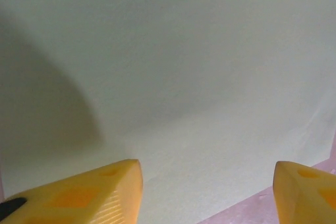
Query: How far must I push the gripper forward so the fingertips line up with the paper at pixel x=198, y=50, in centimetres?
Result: 2.7
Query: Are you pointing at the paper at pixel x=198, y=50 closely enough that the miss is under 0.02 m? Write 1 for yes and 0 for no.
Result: 0
